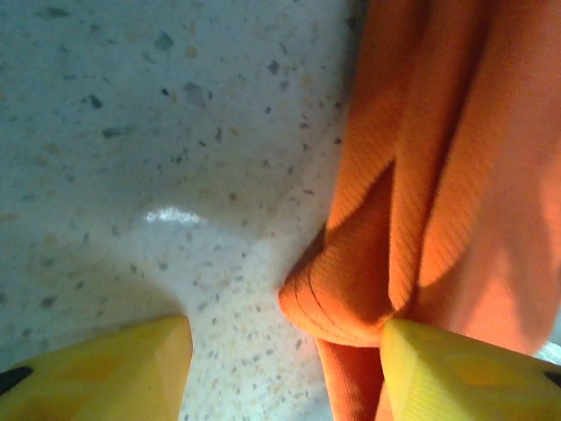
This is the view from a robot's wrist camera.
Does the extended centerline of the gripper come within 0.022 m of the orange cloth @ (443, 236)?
No
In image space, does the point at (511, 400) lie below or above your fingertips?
Below
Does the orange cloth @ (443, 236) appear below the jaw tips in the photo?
No
